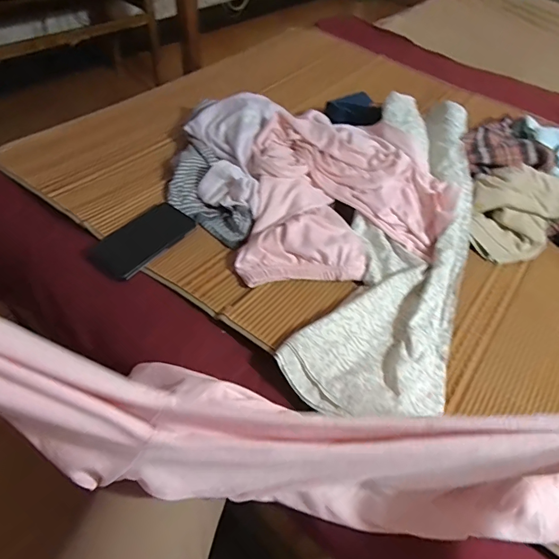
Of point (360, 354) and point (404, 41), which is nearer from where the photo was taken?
point (360, 354)

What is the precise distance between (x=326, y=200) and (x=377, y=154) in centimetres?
12.4

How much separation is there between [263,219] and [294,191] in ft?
0.253

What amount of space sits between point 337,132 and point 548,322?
467 millimetres

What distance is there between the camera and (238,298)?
23.45 inches

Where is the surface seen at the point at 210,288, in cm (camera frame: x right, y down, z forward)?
(-9.9, 1.3, 60.4)

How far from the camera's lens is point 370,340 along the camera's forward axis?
0.573m

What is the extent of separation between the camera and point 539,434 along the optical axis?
12.16 inches

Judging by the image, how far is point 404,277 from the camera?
2.070ft

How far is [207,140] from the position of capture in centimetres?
77.4

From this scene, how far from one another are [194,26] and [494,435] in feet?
5.100

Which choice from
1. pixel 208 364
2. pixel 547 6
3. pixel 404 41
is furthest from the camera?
pixel 547 6

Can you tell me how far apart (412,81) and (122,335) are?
0.972 meters

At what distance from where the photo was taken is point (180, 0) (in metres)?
1.395

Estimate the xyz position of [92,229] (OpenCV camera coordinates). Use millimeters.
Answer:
(-293, -78, 660)

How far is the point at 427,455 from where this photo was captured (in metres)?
0.328

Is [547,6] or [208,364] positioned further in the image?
[547,6]

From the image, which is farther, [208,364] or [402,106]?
[402,106]

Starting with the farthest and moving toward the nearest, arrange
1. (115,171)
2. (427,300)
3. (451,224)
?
(115,171) > (451,224) > (427,300)

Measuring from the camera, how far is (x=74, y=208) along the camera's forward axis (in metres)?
0.682

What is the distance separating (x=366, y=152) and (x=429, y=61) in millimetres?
834

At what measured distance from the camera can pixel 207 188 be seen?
711mm

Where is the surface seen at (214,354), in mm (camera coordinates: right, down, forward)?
(-84, 97, 546)
